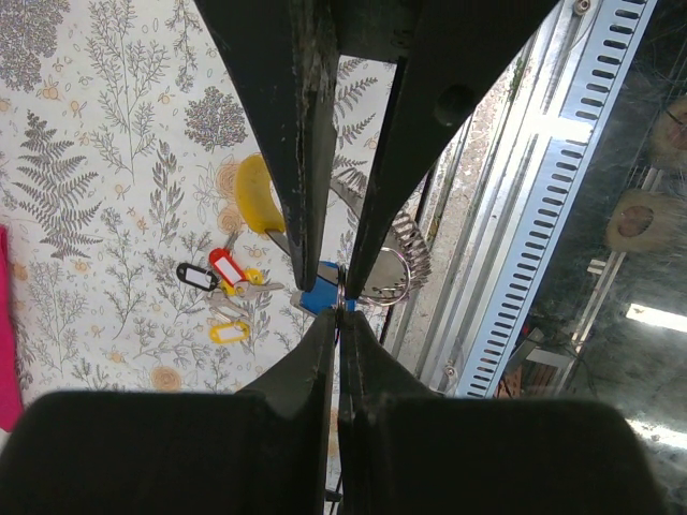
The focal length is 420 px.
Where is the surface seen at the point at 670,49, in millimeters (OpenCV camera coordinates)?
(262, -173, 334)

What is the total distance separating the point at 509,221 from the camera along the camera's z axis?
0.392 metres

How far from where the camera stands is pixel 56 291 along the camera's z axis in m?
0.480

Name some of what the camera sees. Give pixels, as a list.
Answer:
- keyring (382,281)
- ribbed silvery chain (415,250)

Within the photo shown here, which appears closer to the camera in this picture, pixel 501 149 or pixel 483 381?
pixel 501 149

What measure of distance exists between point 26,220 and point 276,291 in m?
0.290

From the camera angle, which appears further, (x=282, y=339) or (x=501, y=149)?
(x=282, y=339)

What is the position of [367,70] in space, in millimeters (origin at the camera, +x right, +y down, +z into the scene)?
(19, -170, 367)

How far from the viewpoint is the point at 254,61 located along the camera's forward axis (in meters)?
0.081

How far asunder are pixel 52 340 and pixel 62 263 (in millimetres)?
107

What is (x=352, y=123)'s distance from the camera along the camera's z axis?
383 mm

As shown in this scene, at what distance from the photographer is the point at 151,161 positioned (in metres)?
0.418

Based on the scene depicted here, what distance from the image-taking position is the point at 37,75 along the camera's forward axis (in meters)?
0.405

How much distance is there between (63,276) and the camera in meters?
0.473

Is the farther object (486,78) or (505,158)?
(505,158)

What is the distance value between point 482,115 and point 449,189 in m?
0.070

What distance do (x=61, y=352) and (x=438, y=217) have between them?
0.476m

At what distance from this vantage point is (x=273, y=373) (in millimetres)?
86
